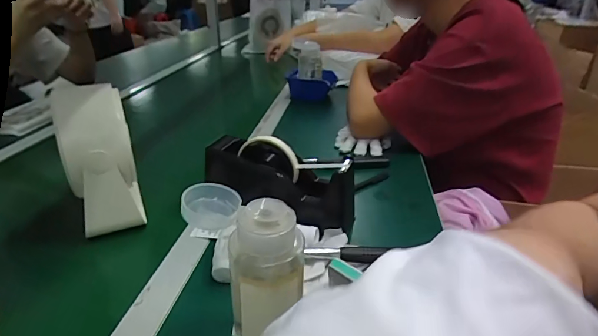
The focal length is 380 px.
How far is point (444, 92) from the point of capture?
0.645 meters

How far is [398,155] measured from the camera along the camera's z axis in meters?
0.692

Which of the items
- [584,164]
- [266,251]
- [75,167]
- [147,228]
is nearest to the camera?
[266,251]

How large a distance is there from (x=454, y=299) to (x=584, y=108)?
5.238 feet

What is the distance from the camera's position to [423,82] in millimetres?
631

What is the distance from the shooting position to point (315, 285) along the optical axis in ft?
1.351

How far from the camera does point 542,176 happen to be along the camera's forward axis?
78.3 cm

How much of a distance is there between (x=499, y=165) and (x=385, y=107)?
0.292 m

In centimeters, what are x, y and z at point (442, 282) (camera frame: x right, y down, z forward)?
(4.5, 3.6, 12.1)

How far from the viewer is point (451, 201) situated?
2.234 ft

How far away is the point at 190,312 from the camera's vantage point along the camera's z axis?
0.367 m

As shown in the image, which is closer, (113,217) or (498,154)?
(113,217)

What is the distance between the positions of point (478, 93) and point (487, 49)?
0.239ft

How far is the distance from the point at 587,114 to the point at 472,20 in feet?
3.322

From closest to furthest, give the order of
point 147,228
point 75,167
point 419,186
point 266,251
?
point 266,251
point 75,167
point 147,228
point 419,186

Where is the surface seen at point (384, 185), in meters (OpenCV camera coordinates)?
(0.135, 0.027, 0.604)

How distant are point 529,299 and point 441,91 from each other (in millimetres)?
584

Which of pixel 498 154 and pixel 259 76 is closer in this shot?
pixel 498 154

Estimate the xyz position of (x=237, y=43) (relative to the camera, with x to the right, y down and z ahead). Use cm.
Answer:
(-25.2, -51.1, 157.9)

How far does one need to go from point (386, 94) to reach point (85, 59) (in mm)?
737

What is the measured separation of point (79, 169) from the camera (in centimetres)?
44.3

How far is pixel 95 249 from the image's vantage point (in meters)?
0.492
